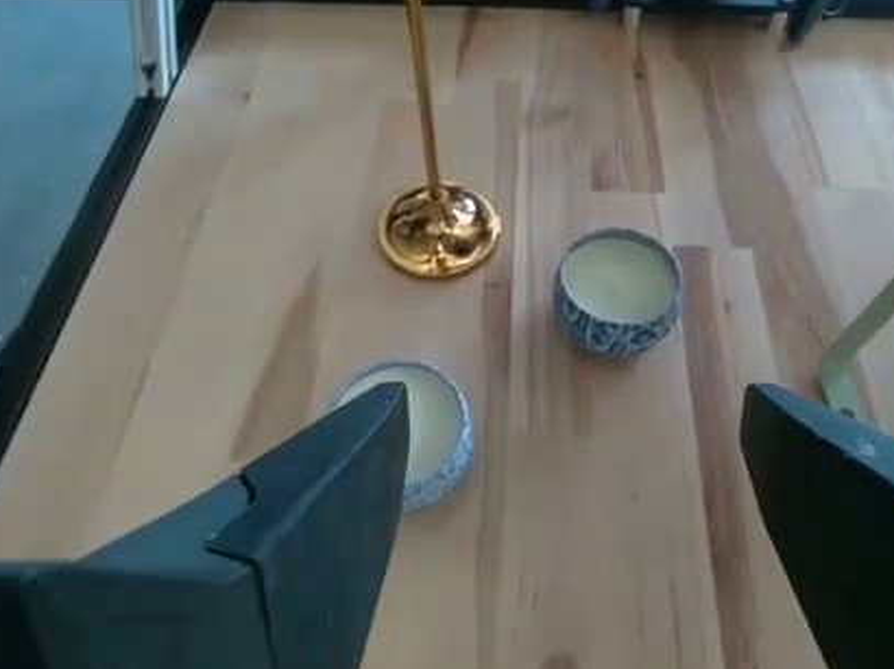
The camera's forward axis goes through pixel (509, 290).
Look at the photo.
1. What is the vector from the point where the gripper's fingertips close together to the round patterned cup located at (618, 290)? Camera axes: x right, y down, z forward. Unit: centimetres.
(3.4, -1.8, 22.7)
